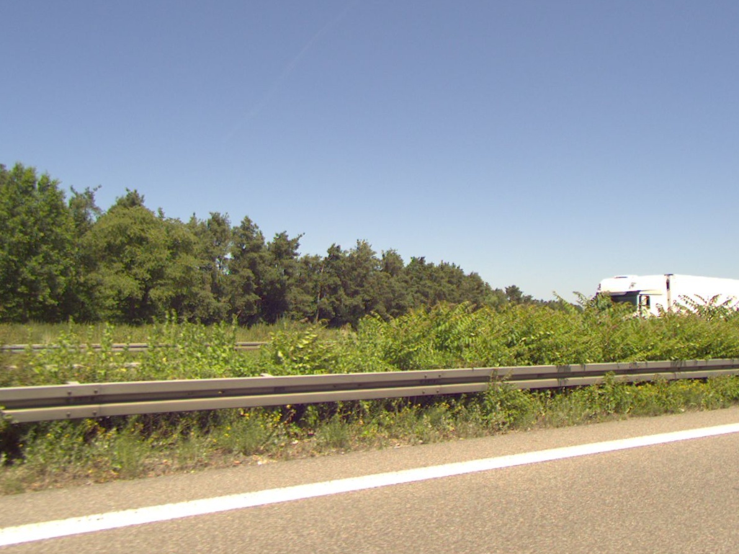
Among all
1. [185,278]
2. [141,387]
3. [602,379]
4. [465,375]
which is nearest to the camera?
[141,387]

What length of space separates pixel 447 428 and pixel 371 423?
3.20 ft

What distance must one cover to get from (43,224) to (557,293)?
192ft

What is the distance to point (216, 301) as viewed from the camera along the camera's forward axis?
255 feet

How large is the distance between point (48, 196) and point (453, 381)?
196ft

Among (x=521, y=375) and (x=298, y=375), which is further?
(x=521, y=375)

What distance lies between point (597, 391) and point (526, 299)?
1.66m

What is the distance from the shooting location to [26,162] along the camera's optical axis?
2290 inches

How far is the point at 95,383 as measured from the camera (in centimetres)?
544

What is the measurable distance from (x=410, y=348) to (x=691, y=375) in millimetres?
5935

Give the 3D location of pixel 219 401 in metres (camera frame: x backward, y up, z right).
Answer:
(-6.10, -1.22, -1.53)

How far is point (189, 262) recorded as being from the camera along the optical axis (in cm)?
6137

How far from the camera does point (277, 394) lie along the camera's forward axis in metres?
6.41

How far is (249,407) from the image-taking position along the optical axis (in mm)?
6880

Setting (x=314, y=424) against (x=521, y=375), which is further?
(x=521, y=375)

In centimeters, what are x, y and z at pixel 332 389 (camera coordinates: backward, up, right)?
(-682, -122, -42)

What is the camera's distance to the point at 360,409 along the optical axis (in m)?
7.13

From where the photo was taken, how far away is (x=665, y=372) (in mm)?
10227

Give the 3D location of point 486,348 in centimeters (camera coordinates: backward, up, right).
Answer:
(-845, -96, 160)

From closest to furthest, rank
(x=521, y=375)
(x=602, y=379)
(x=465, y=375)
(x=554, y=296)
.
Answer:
(x=465, y=375) → (x=521, y=375) → (x=602, y=379) → (x=554, y=296)

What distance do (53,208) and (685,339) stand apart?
200ft

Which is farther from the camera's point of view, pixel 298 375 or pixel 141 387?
pixel 298 375

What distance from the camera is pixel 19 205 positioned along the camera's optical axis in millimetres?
55038
